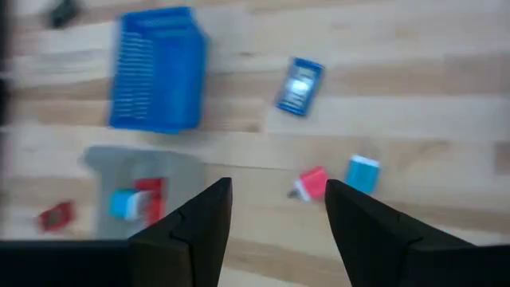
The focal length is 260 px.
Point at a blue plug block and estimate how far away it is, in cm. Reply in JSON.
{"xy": [362, 174], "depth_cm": 26.0}
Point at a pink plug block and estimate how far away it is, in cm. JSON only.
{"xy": [311, 182], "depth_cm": 27.5}
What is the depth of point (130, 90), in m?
0.360
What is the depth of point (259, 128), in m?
0.330
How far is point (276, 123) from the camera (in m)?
0.322
